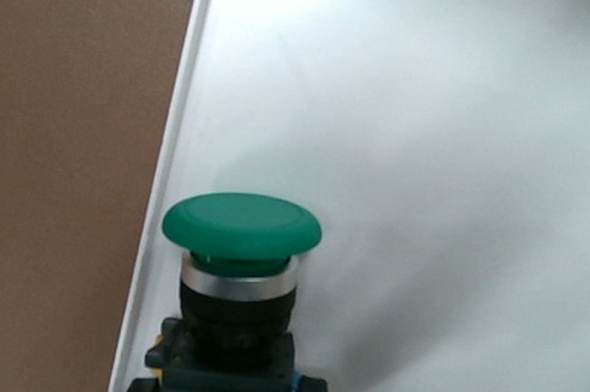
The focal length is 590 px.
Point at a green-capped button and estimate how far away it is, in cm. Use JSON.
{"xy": [240, 235], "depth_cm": 14.2}
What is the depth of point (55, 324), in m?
0.259
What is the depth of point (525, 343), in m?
0.210
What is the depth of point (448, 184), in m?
0.198
